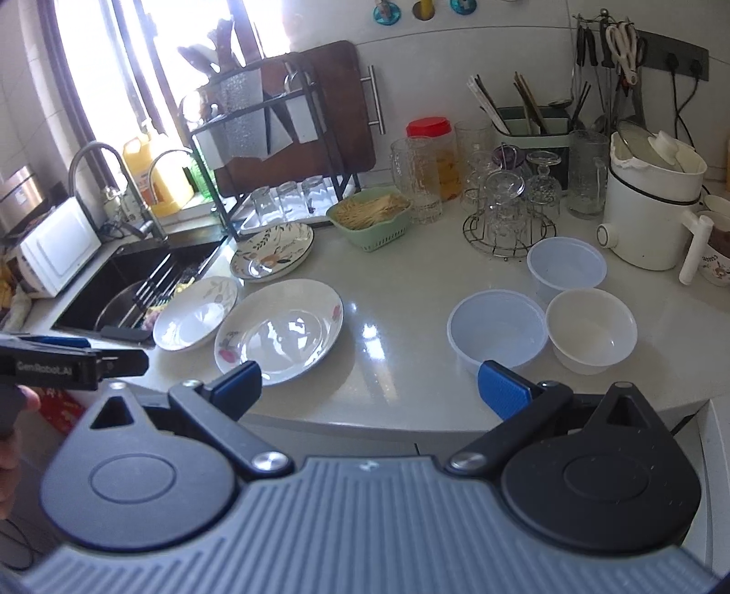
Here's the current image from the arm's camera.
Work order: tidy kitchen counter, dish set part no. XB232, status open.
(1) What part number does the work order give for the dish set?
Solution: XB232
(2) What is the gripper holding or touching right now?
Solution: Nothing
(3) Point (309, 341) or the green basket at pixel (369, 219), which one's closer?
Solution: point (309, 341)
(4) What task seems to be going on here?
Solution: Someone seems to be getting ready to sort or stack the dishes on the counter.
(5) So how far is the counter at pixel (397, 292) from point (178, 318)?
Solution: about 423 mm
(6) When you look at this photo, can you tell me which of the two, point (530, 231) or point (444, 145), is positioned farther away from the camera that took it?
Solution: point (444, 145)
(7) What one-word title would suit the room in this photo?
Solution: Kitchen
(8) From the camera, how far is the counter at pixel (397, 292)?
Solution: about 511 mm
